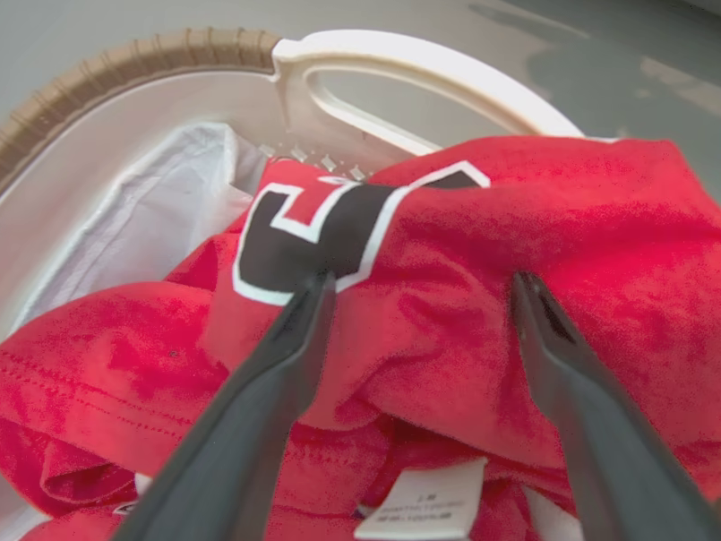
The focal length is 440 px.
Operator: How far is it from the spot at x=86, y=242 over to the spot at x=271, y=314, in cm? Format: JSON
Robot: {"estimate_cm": 9.7}
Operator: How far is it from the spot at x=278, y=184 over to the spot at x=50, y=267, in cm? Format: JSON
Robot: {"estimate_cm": 9.7}
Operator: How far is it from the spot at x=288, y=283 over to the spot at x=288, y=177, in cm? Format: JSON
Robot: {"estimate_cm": 3.0}
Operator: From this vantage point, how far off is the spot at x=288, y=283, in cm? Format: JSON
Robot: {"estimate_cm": 10.7}
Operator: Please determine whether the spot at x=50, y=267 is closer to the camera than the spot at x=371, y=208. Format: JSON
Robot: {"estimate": false}
